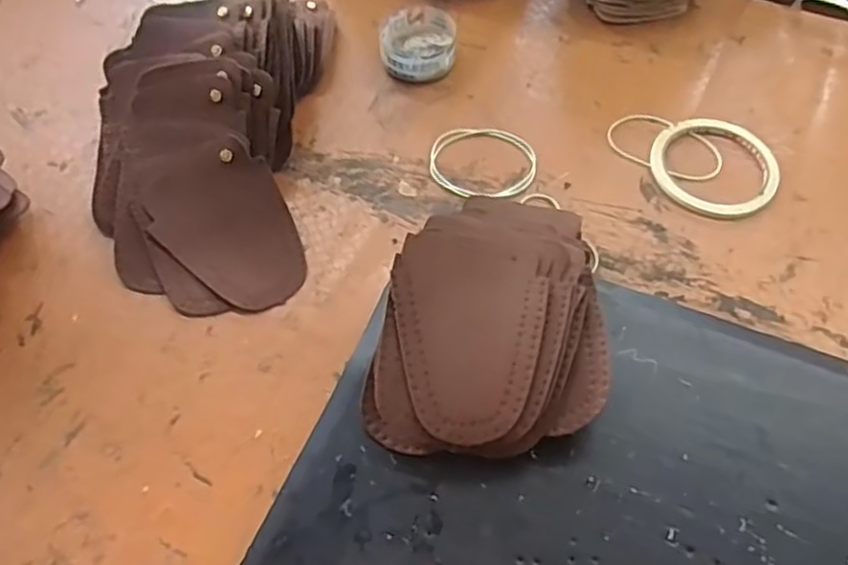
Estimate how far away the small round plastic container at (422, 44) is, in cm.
58.1
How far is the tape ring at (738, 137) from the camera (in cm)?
51.9
